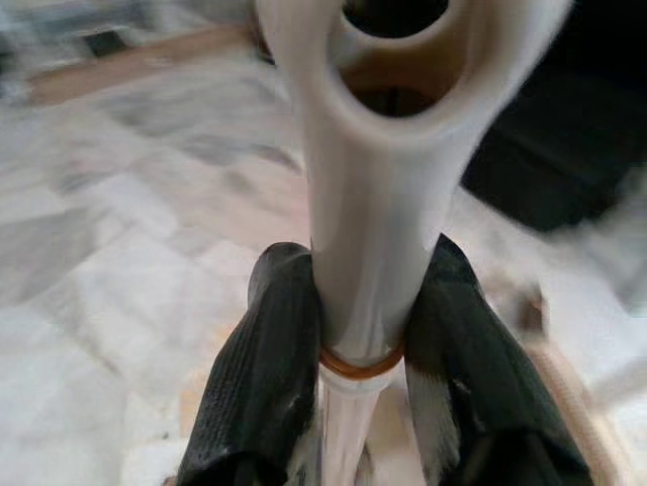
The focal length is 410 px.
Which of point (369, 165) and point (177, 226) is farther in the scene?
point (177, 226)

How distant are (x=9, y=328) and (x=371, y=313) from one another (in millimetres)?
1110

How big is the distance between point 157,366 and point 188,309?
0.14 metres

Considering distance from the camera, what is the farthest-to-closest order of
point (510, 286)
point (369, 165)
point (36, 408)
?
point (510, 286)
point (36, 408)
point (369, 165)

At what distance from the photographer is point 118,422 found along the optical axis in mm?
799

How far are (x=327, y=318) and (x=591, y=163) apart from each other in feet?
3.50

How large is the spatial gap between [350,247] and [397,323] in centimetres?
2.1

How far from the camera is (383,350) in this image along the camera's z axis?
8.7 centimetres

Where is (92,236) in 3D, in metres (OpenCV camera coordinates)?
(-0.628, -0.012, 1.090)

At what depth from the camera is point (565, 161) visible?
945 mm

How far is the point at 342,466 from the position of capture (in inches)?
6.20

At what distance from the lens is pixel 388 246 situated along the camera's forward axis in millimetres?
65

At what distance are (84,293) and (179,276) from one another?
0.719ft

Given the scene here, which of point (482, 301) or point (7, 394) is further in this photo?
point (7, 394)

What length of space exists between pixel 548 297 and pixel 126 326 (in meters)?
0.98

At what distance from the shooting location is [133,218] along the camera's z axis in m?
1.14

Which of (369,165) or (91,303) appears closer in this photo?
(369,165)

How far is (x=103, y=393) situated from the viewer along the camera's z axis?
0.83 meters

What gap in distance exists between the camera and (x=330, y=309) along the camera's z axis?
82 millimetres

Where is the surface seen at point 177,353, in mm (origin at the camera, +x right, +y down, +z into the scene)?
(-324, 241, 879)

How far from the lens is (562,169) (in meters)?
0.95

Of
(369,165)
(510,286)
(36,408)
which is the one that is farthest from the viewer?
(510,286)

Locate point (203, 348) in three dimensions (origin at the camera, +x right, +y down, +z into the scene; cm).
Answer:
(-27.0, 23.2, 88.6)
